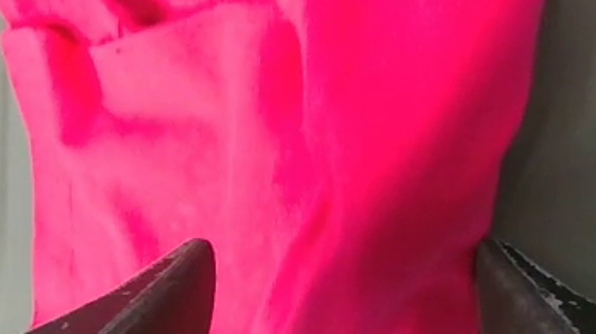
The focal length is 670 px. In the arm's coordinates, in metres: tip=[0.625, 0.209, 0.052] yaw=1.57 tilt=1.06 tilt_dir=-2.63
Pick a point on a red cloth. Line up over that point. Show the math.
Red cloth: pixel (345, 28)
Going straight down, the gripper lands at: (344, 252)
Gap right in the image: about 0.016 m
Gap up in the image: about 0.045 m
Image right, in the arm's axes = (cos(yaw), sin(yaw)) = (cos(1.57), sin(1.57)) = (0.001, 1.000)
Image up, in the arm's axes = (-sin(yaw), cos(yaw)) = (-1.000, 0.001)
Move = gap right * image right + gap up * image up = 0.016 * (0.001, 1.000) + 0.045 * (-1.000, 0.001) = (-0.045, 0.016) m
Goal = tip + move = (0.625, 0.209) + (-0.045, 0.016) = (0.580, 0.225) m
Length of the move = sqrt((-0.045)^2 + 0.016^2) = 0.048 m
Lined up already (within 0.02 m)? 0.048 >= 0.02, so no
